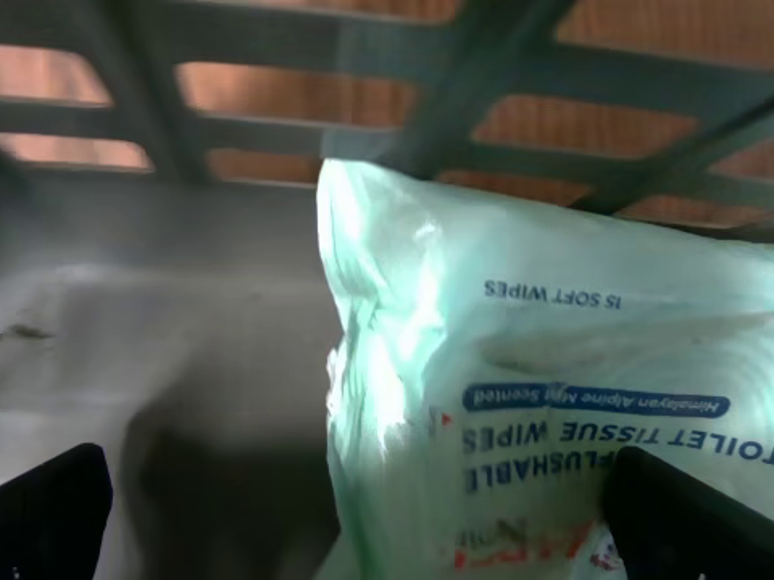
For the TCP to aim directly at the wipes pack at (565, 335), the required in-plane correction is 0.04 metres right and 0.03 metres up.
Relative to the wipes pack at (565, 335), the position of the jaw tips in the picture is lower.
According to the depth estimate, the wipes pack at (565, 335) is 0.09 metres from the camera.
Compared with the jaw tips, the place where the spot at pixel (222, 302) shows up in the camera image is higher.
